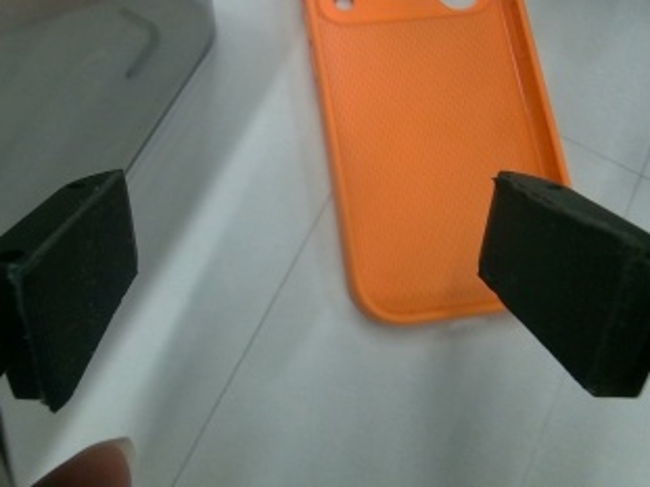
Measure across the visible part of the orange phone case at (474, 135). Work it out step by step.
True size ≈ 7.6 cm
Opposite edges: (330, 159), (553, 123)
Size in the image = √((553 − 330)² + (159 − 123)²) = 226 px
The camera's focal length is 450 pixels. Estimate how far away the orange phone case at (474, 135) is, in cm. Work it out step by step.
Distance = focal length × true size ÷ size in the image = 450 × 7.6 ÷ 226 = 15.1 cm
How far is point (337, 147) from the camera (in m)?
0.148
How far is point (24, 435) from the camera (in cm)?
13.3
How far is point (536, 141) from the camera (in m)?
0.155
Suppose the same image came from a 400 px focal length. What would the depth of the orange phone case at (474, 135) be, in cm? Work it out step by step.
Distance = focal length × true size ÷ size in the image = 400 × 7.6 ÷ 226 = 13.5 cm
